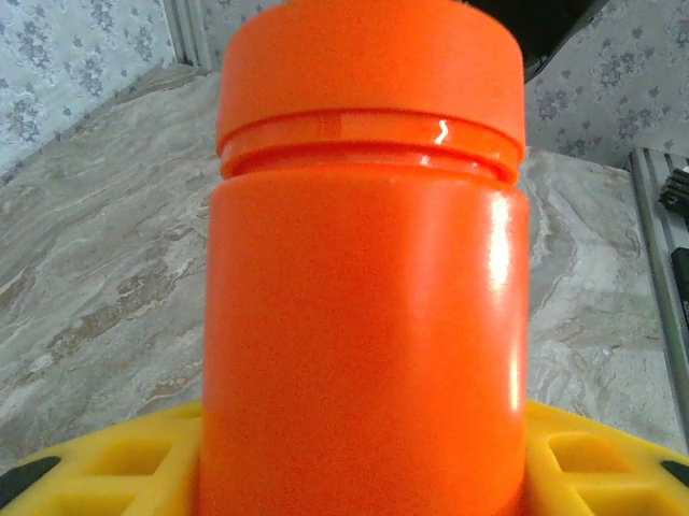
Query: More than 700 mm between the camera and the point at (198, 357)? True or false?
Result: false
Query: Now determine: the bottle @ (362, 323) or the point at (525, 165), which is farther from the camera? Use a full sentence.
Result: Measured from the camera, the farther of the bottle @ (362, 323) and the point at (525, 165) is the point at (525, 165).
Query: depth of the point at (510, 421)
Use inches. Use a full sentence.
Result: In this image, the depth of the point at (510, 421) is roughly 2.2 in.
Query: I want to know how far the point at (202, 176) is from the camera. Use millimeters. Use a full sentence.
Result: The point at (202, 176) sits 501 mm from the camera.
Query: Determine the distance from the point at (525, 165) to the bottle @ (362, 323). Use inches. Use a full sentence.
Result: The Euclidean distance from the point at (525, 165) to the bottle @ (362, 323) measures 23.0 in.
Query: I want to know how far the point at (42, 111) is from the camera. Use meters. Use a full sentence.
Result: In this image, the depth of the point at (42, 111) is roughly 0.507 m.
